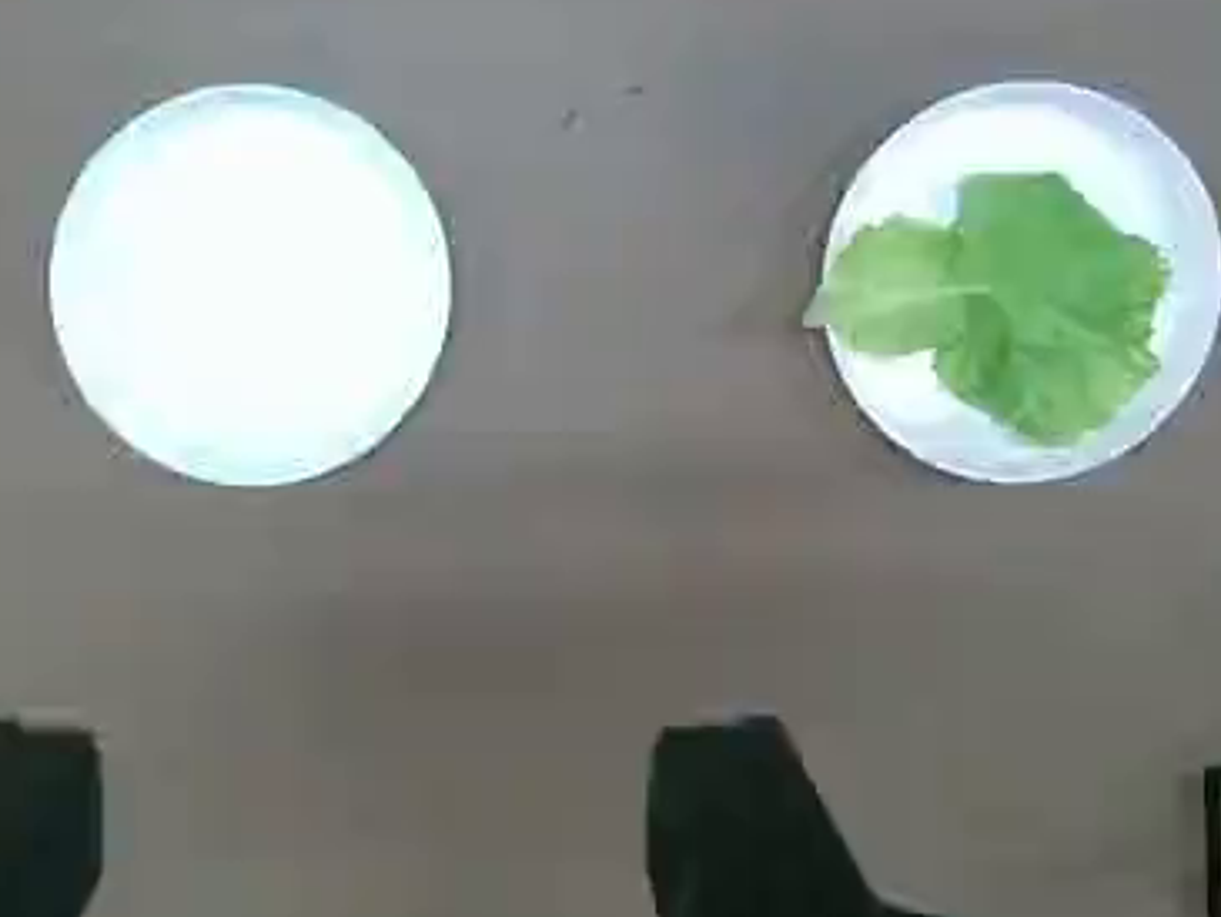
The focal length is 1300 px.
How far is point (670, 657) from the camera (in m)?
0.628
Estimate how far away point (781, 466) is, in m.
0.619
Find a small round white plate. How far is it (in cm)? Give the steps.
Location: (249, 289)
Endpoints: (51, 284), (449, 284)
Apparent size = 449 - 51 = 398 px
Actual size: about 18.4 cm
Distance = focal length * actual size / apparent size = 1300 * 18.4 / 398 = 60.1 cm
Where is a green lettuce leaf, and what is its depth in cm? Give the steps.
Location: (1031, 299)
Endpoints: (884, 223), (1156, 367)
Apparent size = sqrt((1156 - 884)^2 + (367 - 223)^2) = 308 px
Actual size: about 14.3 cm
Distance = focal length * actual size / apparent size = 1300 * 14.3 / 308 = 60.4 cm
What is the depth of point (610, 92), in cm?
60.4
